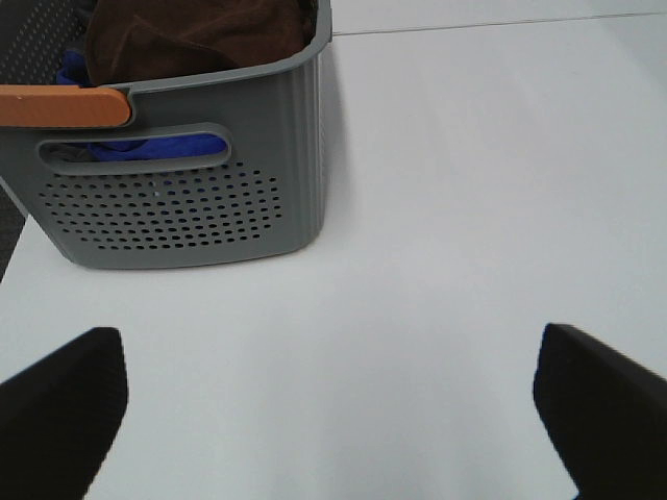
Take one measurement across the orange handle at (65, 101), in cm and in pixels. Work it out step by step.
Real span: about 2.4 cm
Edge pixels: (65, 85), (65, 127)
Apparent span = 127 - 85 = 42 px
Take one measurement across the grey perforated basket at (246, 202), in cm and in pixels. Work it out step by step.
Real span: about 23.2 cm
Edge pixels: (44, 230), (320, 120)
Apparent span = sqrt((320 - 44)^2 + (230 - 120)^2) = 297 px
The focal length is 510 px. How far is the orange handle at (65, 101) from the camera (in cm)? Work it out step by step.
Distance = focal length * real span / apparent span = 510 * 2.4 / 42 = 29.1 cm
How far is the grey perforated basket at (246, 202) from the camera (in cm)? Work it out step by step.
Distance = focal length * real span / apparent span = 510 * 23.2 / 297 = 39.8 cm
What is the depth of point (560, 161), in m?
0.518
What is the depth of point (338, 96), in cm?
60.6
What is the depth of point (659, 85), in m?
0.594
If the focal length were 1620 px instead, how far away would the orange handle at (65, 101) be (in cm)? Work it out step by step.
Distance = focal length * real span / apparent span = 1620 * 2.4 / 42 = 92.6 cm
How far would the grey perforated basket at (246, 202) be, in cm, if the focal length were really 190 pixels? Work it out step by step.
Distance = focal length * real span / apparent span = 190 * 23.2 / 297 = 14.8 cm
